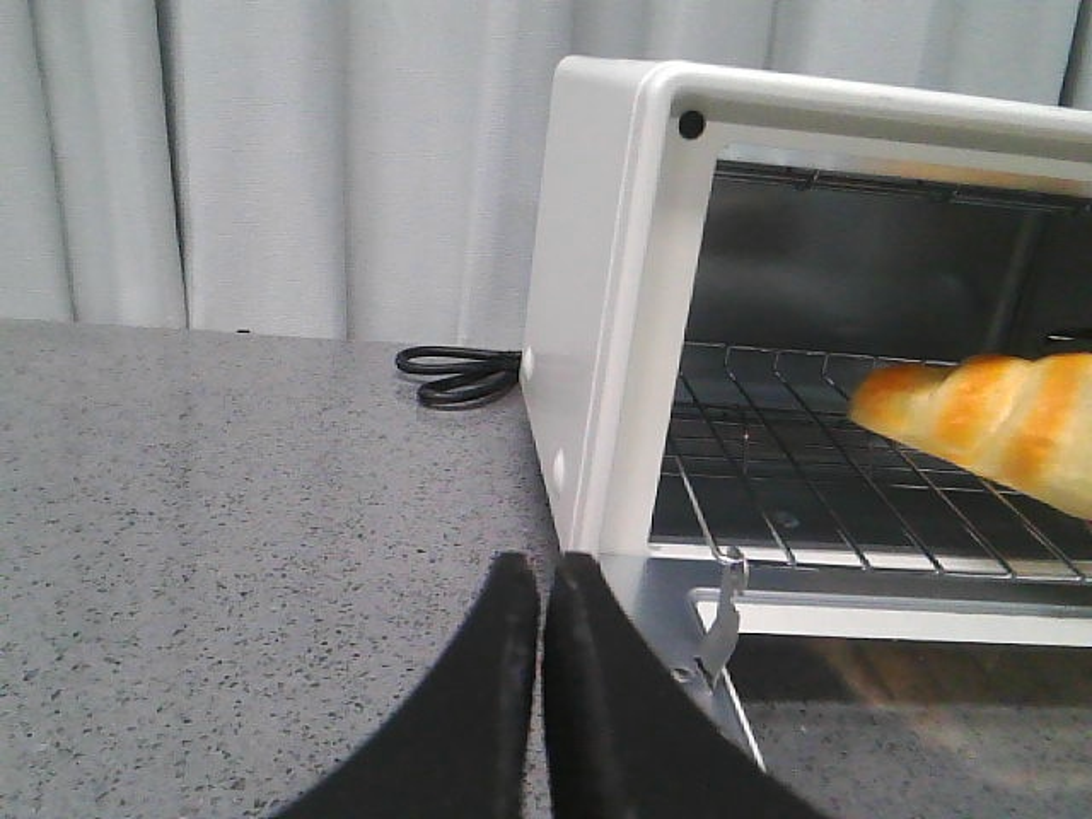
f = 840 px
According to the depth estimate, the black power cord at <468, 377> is 53.5 cm from the camera.
